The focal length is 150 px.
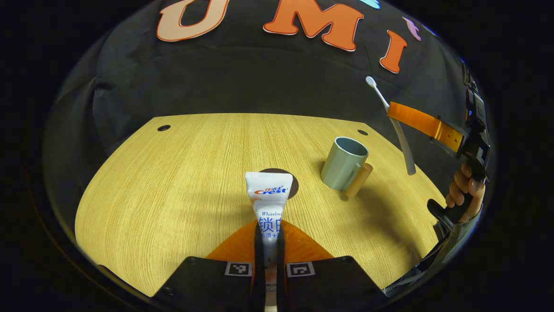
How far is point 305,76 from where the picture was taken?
55.0cm

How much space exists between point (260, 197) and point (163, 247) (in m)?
0.21

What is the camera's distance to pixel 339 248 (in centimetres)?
19.1

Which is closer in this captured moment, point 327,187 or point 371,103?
point 327,187

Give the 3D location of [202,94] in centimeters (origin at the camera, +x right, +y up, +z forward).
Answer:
(-30.6, 29.7, 52.7)

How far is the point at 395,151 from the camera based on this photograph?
1.706ft

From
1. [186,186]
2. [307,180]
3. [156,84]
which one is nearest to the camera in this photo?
[186,186]

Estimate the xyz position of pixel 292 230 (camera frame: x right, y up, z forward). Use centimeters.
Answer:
(1.4, -7.3, 11.6)

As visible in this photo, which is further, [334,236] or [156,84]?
[156,84]

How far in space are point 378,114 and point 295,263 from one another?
32.89 inches

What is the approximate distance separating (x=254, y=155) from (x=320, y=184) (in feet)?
0.59

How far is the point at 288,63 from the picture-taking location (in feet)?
1.63

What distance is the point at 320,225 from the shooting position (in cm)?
23.3

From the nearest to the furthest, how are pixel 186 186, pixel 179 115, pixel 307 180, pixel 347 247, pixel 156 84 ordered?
pixel 347 247 → pixel 186 186 → pixel 307 180 → pixel 156 84 → pixel 179 115

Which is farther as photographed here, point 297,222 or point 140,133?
point 140,133

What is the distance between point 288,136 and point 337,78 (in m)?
0.41

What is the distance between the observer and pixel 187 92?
0.50m

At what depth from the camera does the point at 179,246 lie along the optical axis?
0.514ft

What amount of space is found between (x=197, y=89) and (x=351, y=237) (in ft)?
2.39

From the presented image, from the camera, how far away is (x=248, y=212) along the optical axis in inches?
9.50

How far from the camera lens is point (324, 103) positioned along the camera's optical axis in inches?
25.44

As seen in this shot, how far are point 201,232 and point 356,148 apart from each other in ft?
1.16

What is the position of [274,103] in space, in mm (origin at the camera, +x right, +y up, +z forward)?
(-9, 259, 624)
